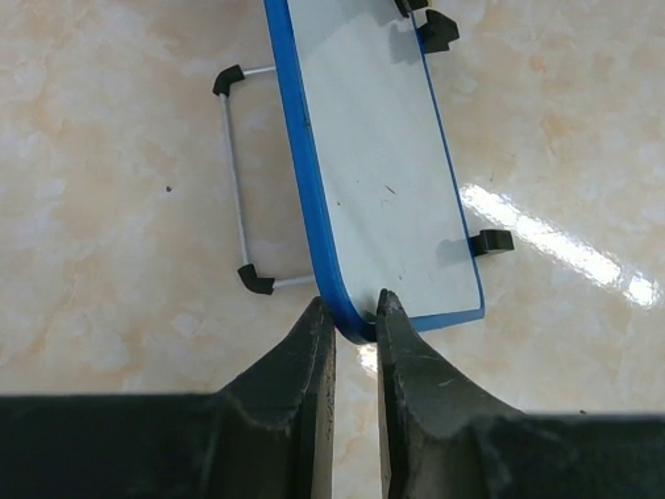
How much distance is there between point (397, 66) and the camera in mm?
267

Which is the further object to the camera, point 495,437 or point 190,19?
point 190,19

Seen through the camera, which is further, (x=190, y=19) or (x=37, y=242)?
(x=190, y=19)

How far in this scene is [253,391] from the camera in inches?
3.16

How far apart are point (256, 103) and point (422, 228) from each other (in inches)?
7.36

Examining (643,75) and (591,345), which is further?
(643,75)

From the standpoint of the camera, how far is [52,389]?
1.062ft

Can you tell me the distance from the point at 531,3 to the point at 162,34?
27.1 cm

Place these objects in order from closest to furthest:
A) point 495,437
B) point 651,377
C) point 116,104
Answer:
point 495,437 → point 651,377 → point 116,104

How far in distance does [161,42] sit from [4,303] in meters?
0.204

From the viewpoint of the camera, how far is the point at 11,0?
0.374 m

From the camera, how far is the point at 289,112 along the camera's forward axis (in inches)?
5.43

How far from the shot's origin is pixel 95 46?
36.7 centimetres

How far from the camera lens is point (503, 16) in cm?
37.0

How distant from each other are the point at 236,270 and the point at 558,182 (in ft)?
0.741

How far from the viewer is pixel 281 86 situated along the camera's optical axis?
14.0 cm

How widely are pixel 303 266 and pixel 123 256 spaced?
4.63 inches

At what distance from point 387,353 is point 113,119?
323 mm

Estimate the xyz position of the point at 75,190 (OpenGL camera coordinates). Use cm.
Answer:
(-17.1, 4.0, -34.7)

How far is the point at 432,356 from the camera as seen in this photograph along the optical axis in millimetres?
96

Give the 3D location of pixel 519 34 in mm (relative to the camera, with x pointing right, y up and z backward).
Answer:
(137, 157, -367)

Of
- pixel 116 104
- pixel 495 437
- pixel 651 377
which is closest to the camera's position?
pixel 495 437

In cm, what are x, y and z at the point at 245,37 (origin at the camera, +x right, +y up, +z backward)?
(-6.2, 15.2, -36.7)
